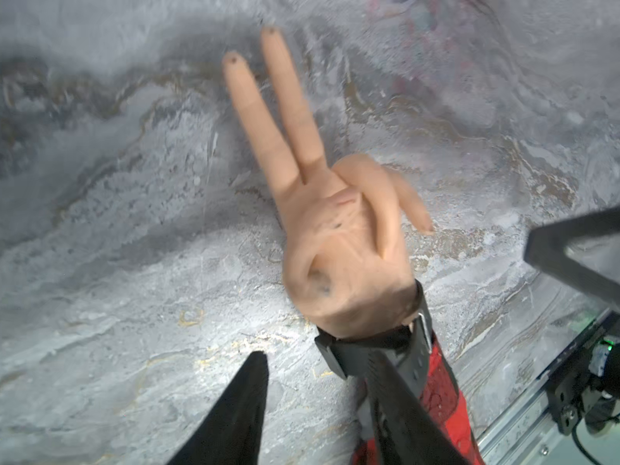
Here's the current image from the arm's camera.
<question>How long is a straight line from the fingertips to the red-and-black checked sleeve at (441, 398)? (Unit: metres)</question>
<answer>about 0.112 metres</answer>
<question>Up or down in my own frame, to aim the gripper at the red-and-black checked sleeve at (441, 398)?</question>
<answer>down</answer>
